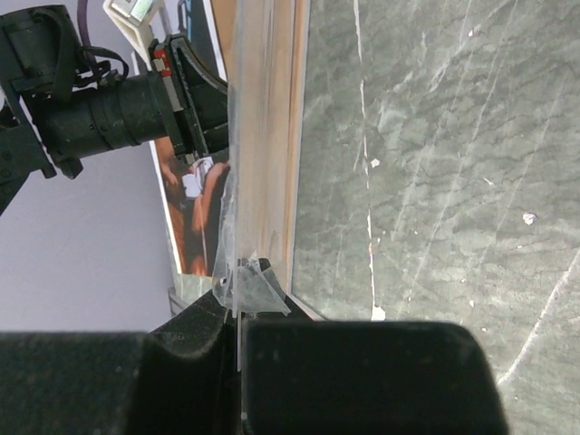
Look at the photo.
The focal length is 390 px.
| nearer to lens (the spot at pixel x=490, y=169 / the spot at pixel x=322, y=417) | the spot at pixel x=322, y=417 |
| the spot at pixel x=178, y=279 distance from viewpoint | 72.7 centimetres |
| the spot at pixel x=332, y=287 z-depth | 37.4 centimetres |
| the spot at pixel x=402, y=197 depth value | 29.0 centimetres |
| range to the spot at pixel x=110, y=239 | 68.8 centimetres |
